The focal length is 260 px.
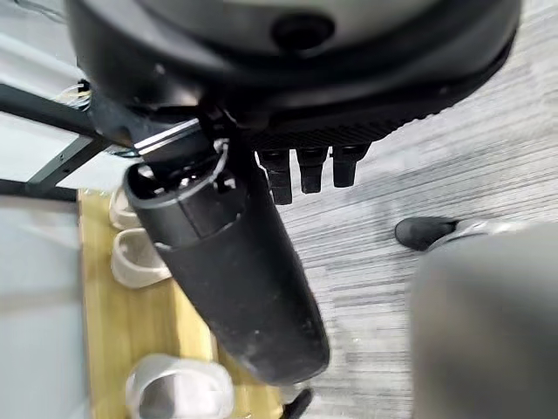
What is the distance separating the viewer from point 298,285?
0.088 metres

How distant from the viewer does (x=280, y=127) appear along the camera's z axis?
0.202 ft

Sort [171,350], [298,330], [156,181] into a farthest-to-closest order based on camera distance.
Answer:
1. [171,350]
2. [298,330]
3. [156,181]

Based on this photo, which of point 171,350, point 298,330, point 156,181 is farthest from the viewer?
point 171,350

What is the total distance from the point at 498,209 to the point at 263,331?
0.584 meters

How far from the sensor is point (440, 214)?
1.758 feet

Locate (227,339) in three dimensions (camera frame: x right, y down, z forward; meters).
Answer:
(-0.016, 0.040, 0.087)

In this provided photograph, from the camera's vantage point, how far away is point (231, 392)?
40.9cm

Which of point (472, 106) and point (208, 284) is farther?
point (472, 106)

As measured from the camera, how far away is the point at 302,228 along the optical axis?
27.22 inches

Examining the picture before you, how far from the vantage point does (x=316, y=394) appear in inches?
25.13

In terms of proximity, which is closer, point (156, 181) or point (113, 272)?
point (156, 181)

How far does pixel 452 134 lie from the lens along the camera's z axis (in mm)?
537

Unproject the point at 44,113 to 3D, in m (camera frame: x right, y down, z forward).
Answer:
(-0.308, -0.137, 0.346)

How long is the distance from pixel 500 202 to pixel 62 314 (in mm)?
850

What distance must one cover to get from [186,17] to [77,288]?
64.2 cm

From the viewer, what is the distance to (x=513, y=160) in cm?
48.5

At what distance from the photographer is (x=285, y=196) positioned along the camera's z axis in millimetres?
138

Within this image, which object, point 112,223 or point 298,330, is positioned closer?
point 298,330

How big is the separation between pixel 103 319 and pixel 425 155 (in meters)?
0.725

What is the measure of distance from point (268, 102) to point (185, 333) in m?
0.483

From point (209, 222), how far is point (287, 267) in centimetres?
3.2

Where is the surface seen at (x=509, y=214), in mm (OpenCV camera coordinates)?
(428, -5, 480)
